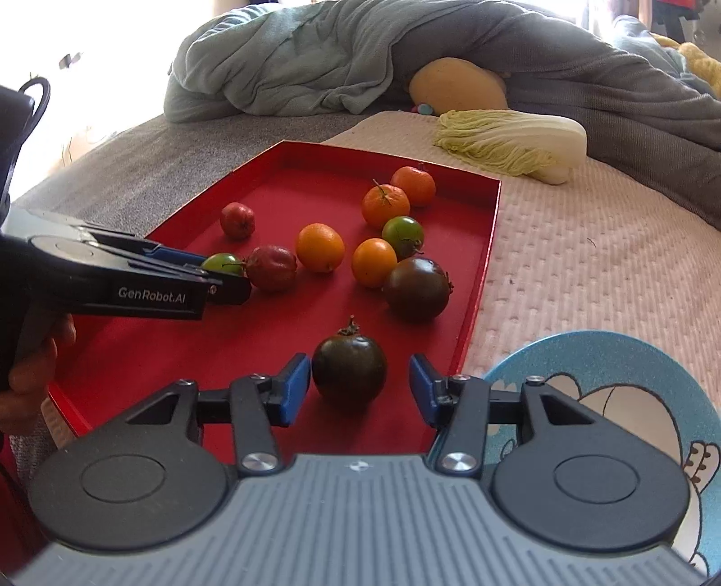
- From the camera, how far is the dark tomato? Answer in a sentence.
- The depth at the dark tomato is 139 mm.
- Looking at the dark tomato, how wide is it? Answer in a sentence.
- The real width of the dark tomato is roughly 34 mm.
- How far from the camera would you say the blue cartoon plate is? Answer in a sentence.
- The blue cartoon plate sits 142 mm from the camera.
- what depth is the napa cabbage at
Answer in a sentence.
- From where the picture was taken, the napa cabbage is about 324 mm away.
